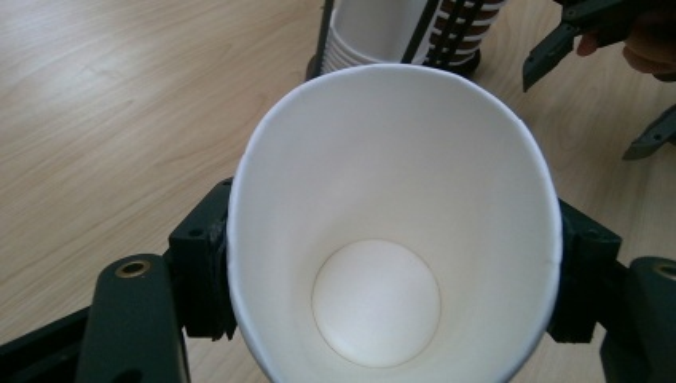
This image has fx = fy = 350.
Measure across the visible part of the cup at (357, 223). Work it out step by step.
Actual size ≈ 6.8 cm
Opposite edges: (228, 223), (560, 223)
Apparent size = 560 - 228 = 332 px
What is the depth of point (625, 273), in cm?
6.6
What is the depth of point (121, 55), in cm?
27.1
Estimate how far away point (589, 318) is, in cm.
7.2
